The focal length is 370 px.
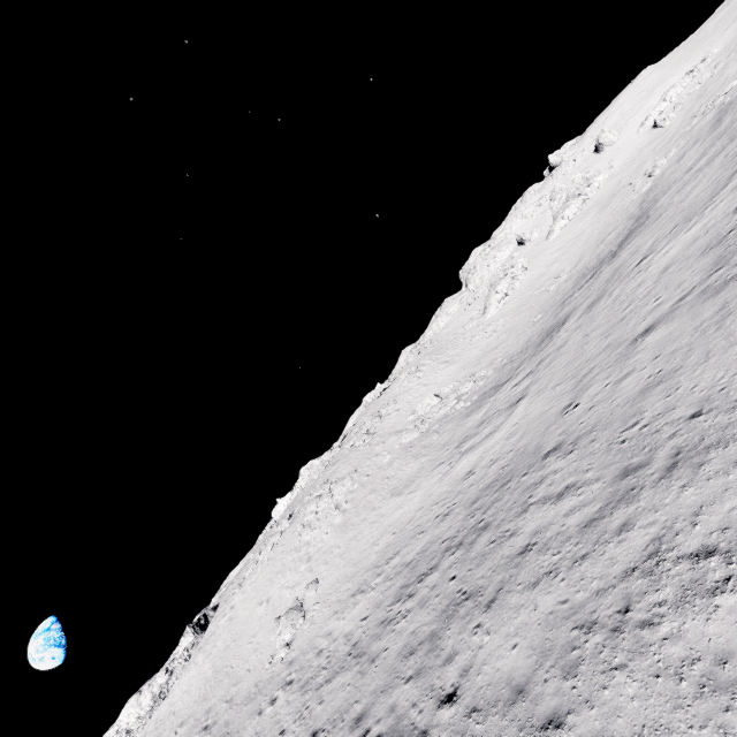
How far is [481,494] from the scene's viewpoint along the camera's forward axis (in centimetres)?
1653

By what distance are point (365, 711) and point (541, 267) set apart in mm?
48854

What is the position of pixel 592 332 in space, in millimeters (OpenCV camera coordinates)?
(12422, -2012, 20438)

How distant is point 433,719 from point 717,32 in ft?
261

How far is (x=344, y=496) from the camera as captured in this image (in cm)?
3384

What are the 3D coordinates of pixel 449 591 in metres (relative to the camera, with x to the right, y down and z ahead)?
(2.79, 7.67, 12.68)

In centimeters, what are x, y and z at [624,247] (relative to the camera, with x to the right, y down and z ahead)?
(2054, -974, 2955)

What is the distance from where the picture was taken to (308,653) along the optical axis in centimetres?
1969

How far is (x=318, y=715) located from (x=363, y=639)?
2906 mm

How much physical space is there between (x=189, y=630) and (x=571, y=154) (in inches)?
3498

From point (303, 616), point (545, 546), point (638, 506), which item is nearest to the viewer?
point (638, 506)

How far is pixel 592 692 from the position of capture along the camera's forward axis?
626 cm

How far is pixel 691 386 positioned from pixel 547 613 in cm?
745

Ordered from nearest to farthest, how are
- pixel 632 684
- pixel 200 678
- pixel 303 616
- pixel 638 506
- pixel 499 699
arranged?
pixel 632 684, pixel 499 699, pixel 638 506, pixel 303 616, pixel 200 678

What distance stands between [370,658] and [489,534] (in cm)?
670

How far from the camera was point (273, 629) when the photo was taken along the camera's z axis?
82.8 feet

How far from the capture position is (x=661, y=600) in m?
6.54

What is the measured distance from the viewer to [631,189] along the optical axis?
41.9 meters

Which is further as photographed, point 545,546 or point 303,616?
point 303,616

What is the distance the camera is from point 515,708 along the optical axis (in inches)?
285

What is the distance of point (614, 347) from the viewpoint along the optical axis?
1664cm

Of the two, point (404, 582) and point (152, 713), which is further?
point (152, 713)

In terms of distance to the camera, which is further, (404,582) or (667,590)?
(404,582)
